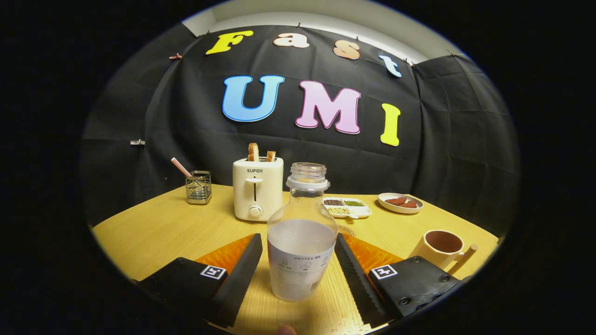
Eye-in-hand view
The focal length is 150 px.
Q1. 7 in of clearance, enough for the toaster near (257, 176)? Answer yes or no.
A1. Yes

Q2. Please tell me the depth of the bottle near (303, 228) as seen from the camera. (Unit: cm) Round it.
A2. Close to 11 cm.

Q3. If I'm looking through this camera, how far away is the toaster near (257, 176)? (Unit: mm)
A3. 309 mm, roughly.

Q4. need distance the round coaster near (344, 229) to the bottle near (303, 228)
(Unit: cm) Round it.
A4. Just about 28 cm.

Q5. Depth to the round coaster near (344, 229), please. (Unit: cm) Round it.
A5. Looks like 34 cm.

